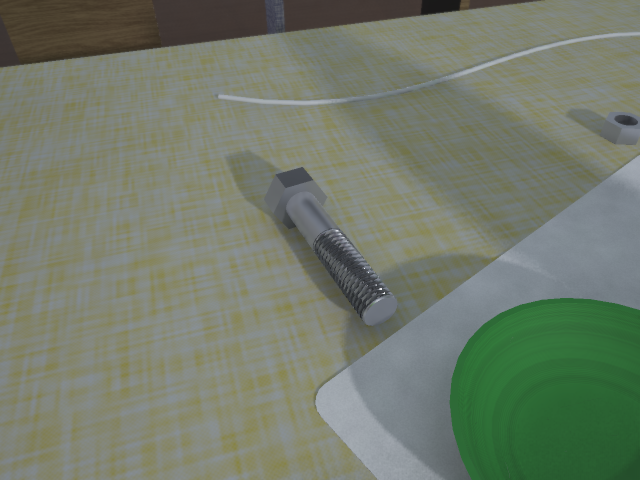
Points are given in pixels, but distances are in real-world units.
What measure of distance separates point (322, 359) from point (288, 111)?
0.254 meters

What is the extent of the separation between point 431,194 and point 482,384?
15.6 cm

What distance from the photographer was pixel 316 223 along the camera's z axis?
11.19 inches

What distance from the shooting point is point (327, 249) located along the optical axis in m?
0.272

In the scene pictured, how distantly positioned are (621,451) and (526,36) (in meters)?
0.475

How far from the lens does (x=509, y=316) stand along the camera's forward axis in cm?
22.8

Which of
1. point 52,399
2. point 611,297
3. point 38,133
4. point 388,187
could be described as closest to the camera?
point 52,399

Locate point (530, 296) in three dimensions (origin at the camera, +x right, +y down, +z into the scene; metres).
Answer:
(0.111, 0.030, 0.273)

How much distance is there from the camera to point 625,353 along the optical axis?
0.752 ft

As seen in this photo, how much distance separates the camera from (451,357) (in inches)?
9.63

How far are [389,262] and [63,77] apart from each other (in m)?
0.390

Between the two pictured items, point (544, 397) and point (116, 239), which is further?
point (116, 239)

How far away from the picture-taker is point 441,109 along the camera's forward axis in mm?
434

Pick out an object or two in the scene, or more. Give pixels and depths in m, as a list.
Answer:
- bolt (330, 244): 0.273 m

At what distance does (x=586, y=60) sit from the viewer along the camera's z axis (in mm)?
504

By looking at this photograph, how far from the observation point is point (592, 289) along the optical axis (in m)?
0.276

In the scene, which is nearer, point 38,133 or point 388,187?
point 388,187

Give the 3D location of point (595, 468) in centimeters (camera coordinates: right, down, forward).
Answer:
(10.7, 8.9, 20.0)
